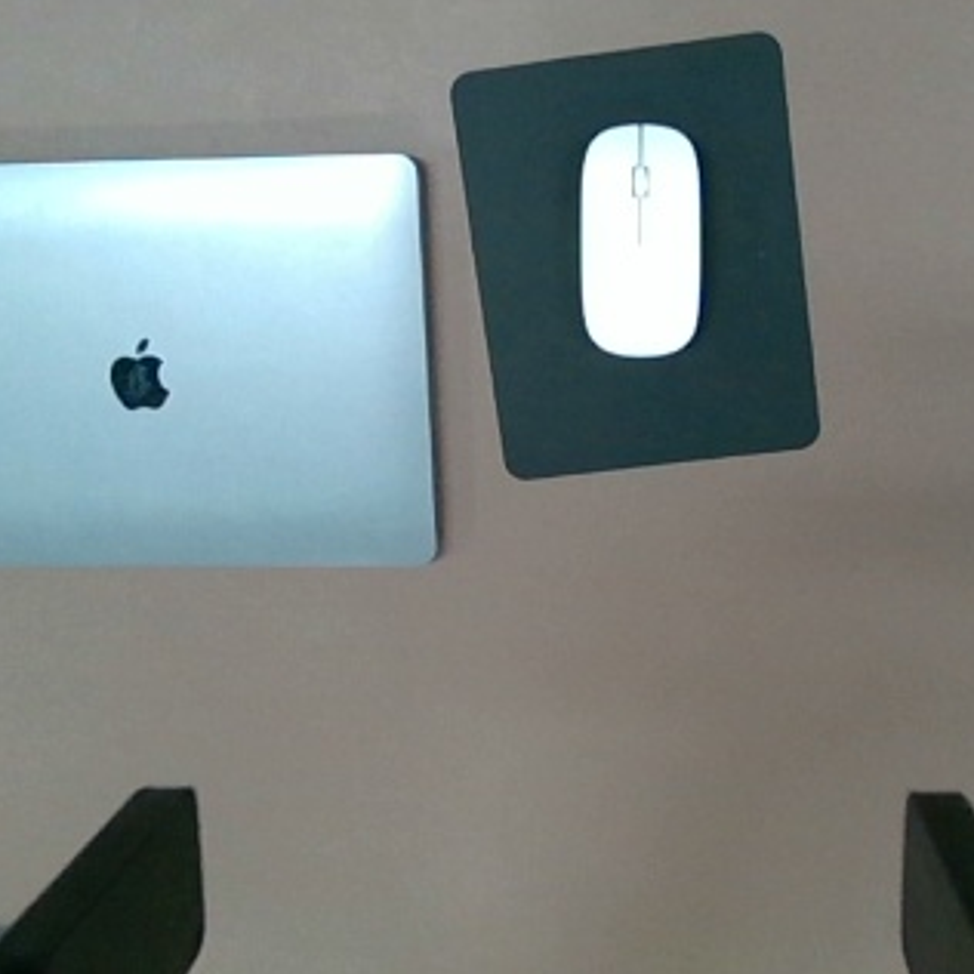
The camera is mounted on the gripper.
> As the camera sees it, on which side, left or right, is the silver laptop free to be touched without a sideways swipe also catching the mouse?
Left.
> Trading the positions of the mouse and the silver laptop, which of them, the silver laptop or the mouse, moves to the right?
The silver laptop.
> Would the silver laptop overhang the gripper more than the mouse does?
Yes.
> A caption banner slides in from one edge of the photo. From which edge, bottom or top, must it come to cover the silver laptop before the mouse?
Bottom.
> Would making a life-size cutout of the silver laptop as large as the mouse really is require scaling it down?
Yes.
